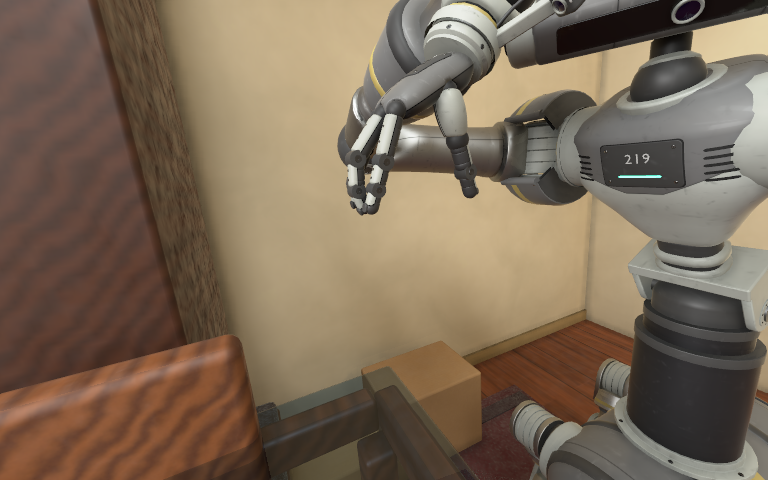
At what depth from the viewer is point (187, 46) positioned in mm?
974

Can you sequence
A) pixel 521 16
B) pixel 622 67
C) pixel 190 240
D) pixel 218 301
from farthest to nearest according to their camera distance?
pixel 622 67, pixel 218 301, pixel 190 240, pixel 521 16

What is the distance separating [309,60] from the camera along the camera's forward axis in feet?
3.69

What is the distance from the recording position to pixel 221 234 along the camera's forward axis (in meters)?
1.11

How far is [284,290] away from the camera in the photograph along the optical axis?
1.24 metres

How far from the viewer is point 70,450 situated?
369 millimetres

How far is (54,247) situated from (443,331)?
4.865 feet

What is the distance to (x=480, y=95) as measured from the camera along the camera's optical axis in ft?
4.77

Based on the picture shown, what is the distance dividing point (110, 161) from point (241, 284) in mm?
762

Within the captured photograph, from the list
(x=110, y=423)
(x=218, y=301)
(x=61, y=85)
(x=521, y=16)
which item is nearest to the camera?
(x=521, y=16)

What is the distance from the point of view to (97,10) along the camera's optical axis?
44.0 centimetres

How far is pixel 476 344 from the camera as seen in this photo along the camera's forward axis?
1.73 meters

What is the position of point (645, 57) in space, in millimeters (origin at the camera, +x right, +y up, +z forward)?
(1322, 923, 1562)

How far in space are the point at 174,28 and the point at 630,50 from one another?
2.07 meters

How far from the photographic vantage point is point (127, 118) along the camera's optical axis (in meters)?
0.48

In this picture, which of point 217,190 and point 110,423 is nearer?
point 110,423

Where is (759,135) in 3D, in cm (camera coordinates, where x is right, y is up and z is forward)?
(36.3, 10.1, 29.9)

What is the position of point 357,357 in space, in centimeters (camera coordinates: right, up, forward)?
(-12.3, -54.4, 143.1)

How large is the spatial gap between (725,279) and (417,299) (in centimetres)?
113.9

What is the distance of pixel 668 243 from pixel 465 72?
46.3 centimetres

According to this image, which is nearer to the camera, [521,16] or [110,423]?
[521,16]

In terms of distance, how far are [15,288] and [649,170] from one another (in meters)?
0.89

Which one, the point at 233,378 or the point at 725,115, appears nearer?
the point at 725,115
